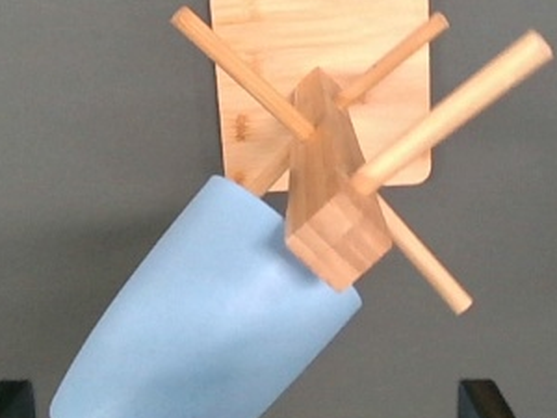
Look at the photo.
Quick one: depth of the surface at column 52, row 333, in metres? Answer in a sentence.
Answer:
The estimated depth of the surface at column 52, row 333 from the camera is 0.625 metres.
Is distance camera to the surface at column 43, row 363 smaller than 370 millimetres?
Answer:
no
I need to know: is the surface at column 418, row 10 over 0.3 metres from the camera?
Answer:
yes
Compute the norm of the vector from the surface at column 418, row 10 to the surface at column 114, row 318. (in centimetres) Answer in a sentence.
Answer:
distance from the surface at column 418, row 10 to the surface at column 114, row 318 is roughly 36.6 centimetres
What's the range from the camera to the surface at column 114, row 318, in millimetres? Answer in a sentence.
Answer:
The surface at column 114, row 318 appears at a camera distance of 267 millimetres.
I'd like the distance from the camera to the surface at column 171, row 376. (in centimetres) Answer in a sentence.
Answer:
The range from the camera to the surface at column 171, row 376 is 25.0 centimetres.
